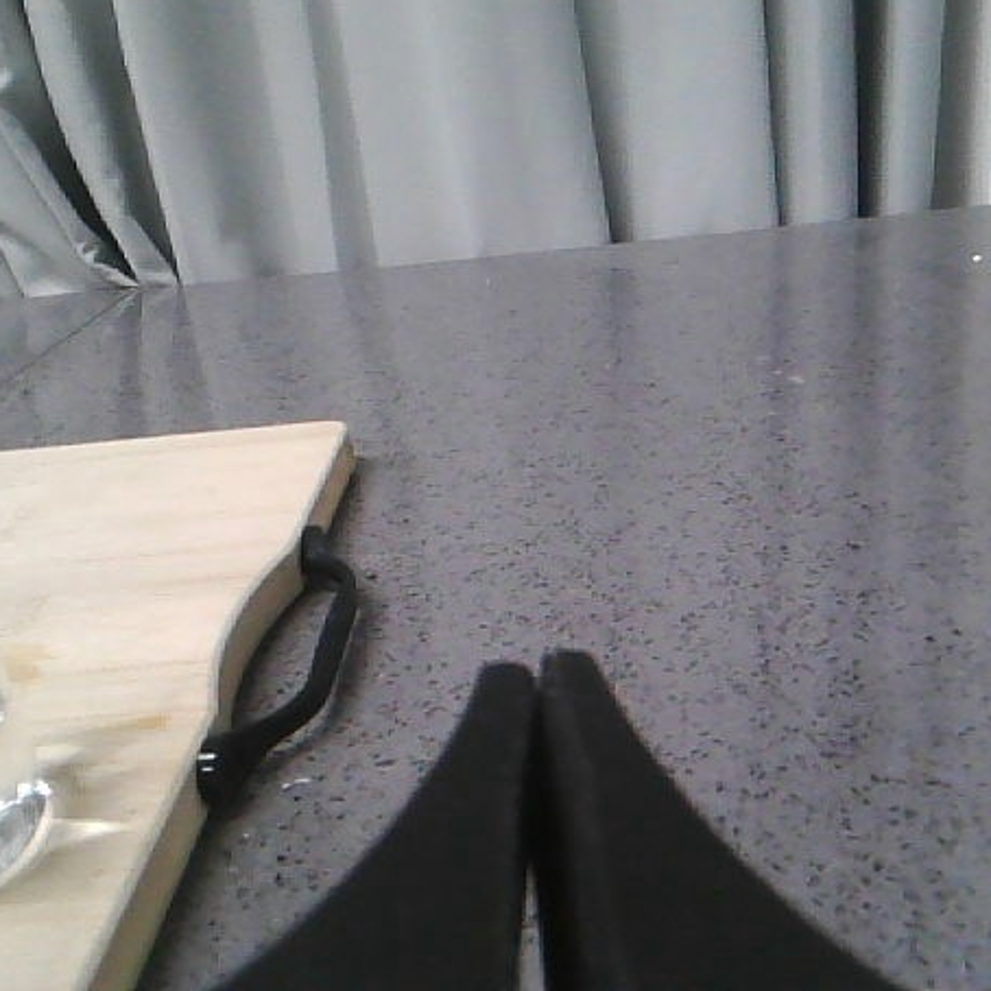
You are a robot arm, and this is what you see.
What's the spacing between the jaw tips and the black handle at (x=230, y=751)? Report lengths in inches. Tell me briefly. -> Roughly 5.8 inches.
